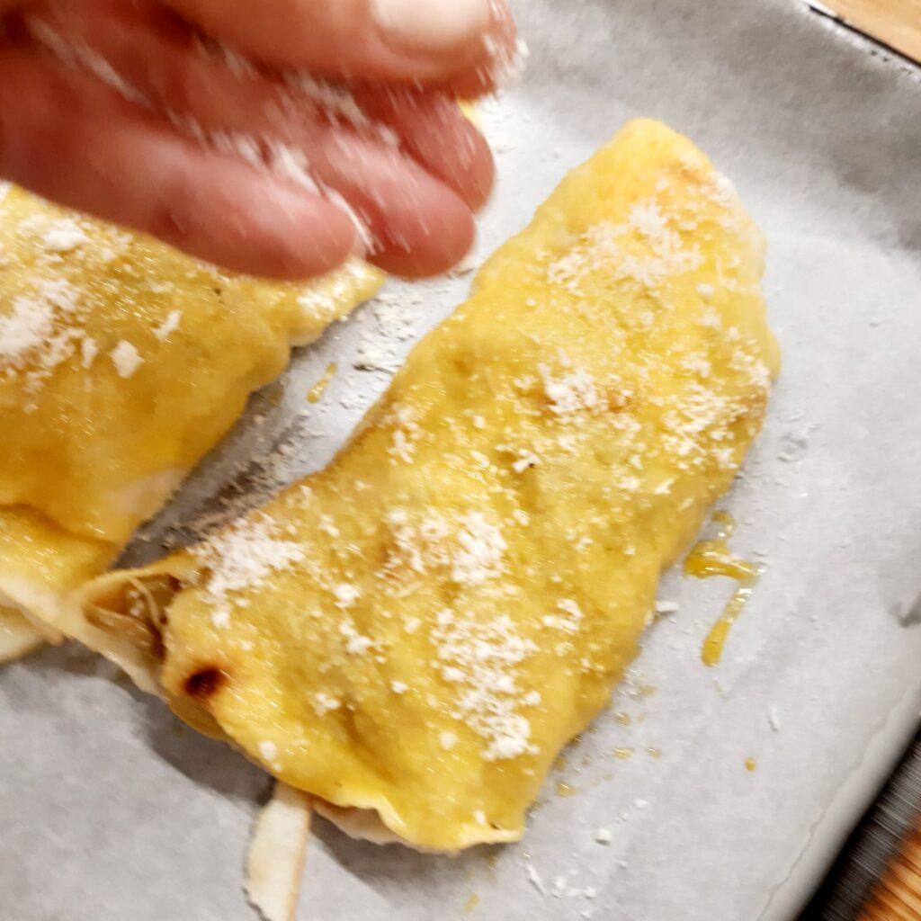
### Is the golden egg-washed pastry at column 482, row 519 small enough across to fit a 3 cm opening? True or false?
False

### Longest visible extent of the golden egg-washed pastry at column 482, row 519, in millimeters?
145

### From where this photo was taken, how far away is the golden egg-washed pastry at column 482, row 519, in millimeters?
269

